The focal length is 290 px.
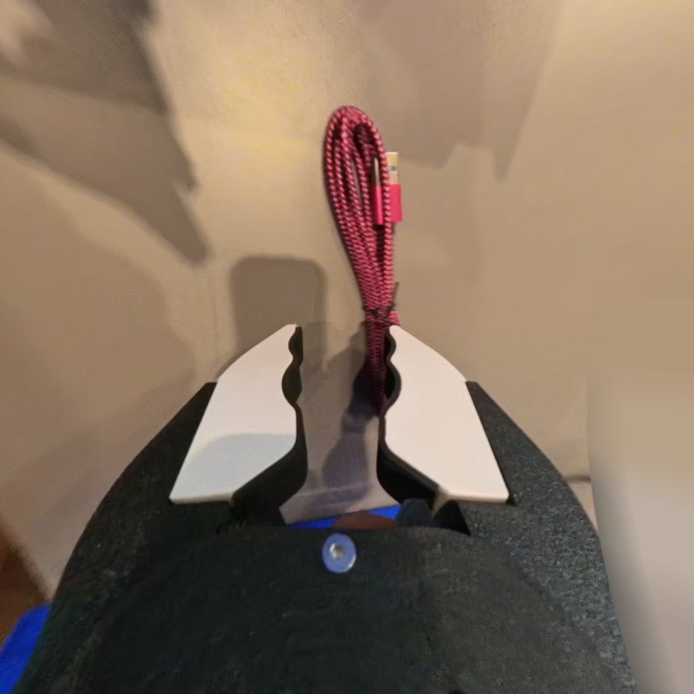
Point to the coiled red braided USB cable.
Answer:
[369, 240]

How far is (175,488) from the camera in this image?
63mm

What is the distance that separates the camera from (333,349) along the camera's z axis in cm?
17.5

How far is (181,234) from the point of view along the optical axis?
13.4cm

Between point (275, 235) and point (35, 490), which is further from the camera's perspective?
point (35, 490)

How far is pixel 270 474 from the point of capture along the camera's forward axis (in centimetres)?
6.7

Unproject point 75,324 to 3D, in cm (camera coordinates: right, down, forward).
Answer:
(-13.2, -1.1, 14.1)

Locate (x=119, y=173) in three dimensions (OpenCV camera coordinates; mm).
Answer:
(-94, -72, 120)

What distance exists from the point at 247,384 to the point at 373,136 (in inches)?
4.56

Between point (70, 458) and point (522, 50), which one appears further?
point (70, 458)

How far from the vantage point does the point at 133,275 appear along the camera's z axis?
138 mm

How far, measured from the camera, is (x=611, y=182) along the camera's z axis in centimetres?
16.4

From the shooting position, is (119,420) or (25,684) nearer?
(25,684)

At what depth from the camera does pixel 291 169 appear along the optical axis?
13.2 centimetres

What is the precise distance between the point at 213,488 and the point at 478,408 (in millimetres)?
71

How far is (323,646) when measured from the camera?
0.132 ft

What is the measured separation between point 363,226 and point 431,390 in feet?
0.297

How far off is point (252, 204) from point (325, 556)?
0.139 m
